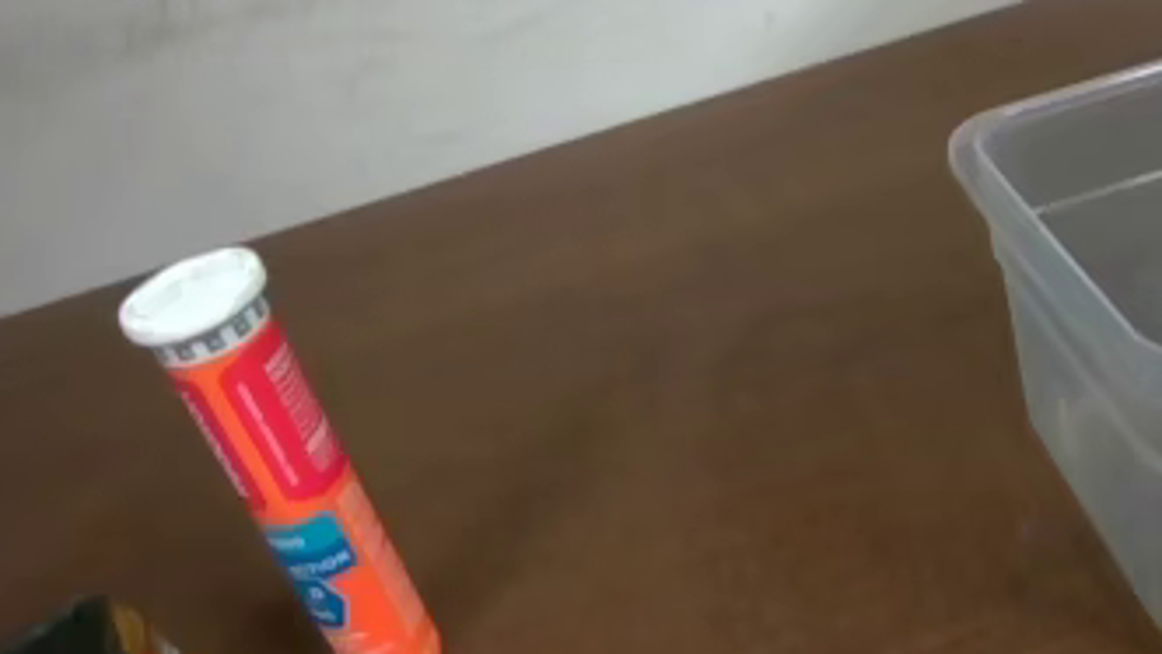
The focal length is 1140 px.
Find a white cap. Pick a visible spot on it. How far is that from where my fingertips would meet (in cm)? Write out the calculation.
Where the fingertips would meet: at (677, 650), depth ≈ 9.5 cm
White cap: at (208, 285), depth ≈ 26.3 cm
Ahead = object depth - fingertip depth = 26.3 - 9.5 = 16.8 cm
Right of the fingertips ≈ -11.1 cm
Down from the fingertips ≈ -2.5 cm
Total distance = √(ahead² + right² + down²) = √(16.8² + (-11.1)² + (-2.5)²) = 20.3 cm
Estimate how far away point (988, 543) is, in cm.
31.7
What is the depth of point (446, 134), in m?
0.625
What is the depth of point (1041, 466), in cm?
33.8
